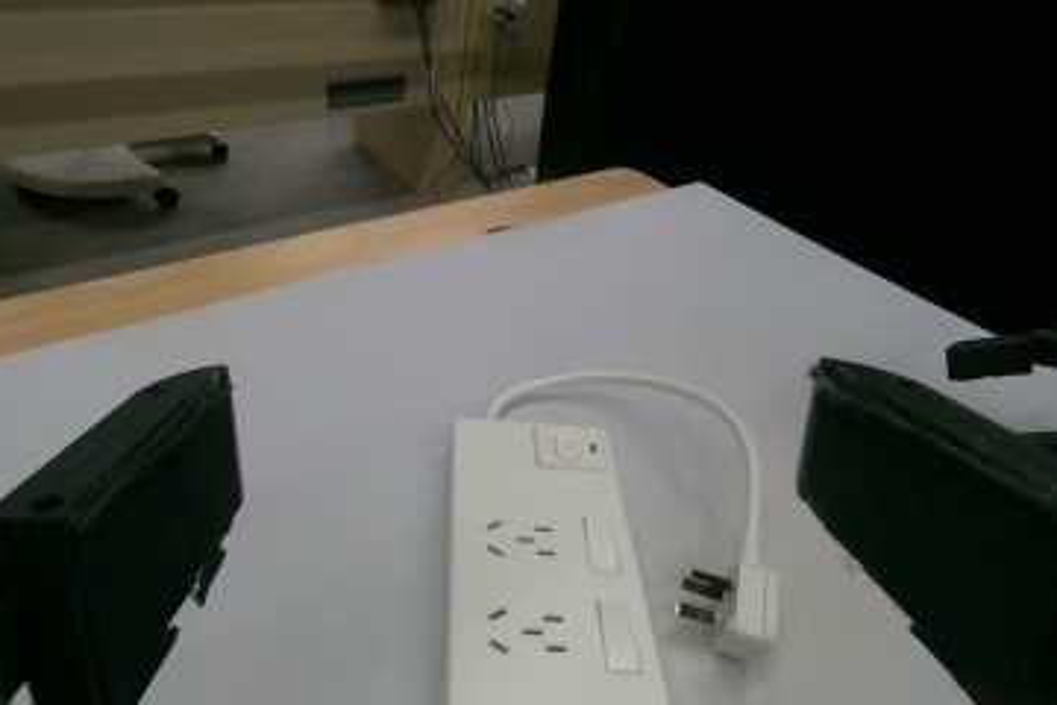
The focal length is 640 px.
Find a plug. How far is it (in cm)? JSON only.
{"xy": [738, 615], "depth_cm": 26.2}
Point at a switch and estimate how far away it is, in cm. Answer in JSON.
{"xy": [623, 659], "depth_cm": 25.3}
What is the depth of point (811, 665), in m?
0.28
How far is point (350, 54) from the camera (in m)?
1.40
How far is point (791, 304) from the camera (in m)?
0.52
